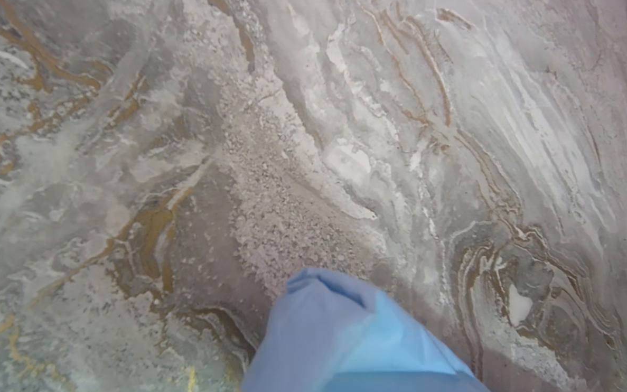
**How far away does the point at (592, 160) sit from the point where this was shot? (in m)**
0.244

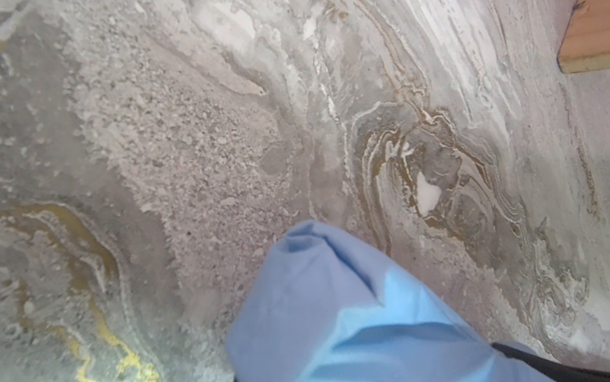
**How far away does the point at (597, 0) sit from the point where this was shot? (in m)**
0.288

